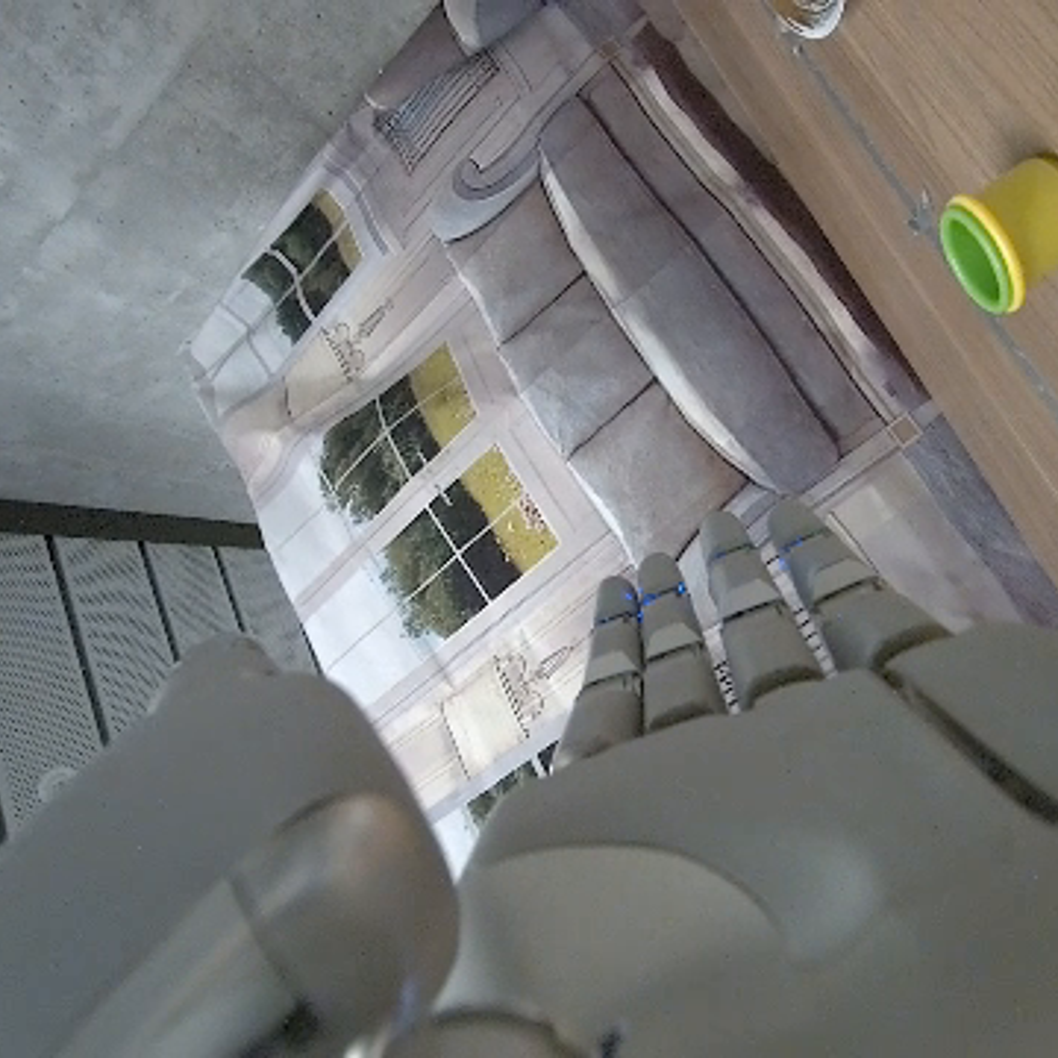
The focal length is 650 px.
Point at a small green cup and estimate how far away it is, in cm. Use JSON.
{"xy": [1009, 230], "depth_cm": 28.2}
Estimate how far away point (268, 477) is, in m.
1.028
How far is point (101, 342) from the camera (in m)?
1.187
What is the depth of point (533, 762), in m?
0.816
